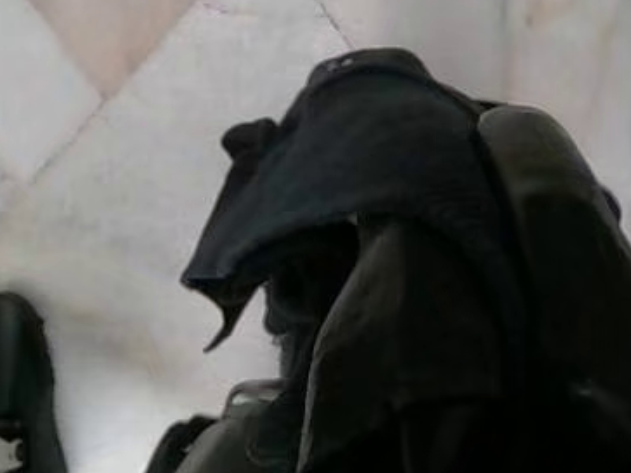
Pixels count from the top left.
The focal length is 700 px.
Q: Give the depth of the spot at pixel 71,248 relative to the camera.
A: 26.8 in
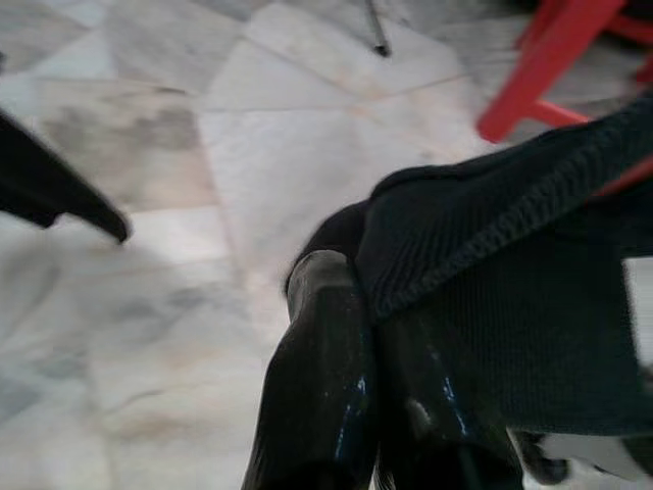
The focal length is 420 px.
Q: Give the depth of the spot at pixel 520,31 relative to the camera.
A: 40.1 in
